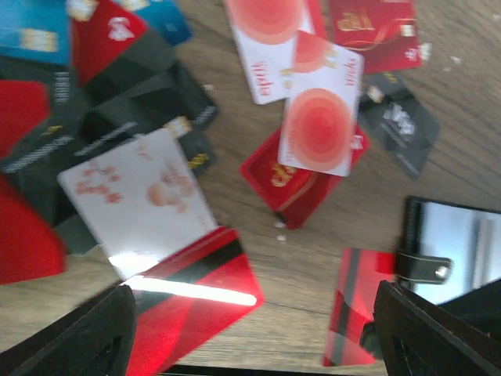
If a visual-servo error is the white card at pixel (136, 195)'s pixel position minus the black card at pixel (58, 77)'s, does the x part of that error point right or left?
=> right
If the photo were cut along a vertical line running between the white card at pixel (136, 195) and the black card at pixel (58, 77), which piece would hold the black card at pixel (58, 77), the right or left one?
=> left
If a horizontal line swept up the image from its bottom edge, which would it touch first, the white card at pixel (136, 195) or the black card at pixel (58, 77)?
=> the white card
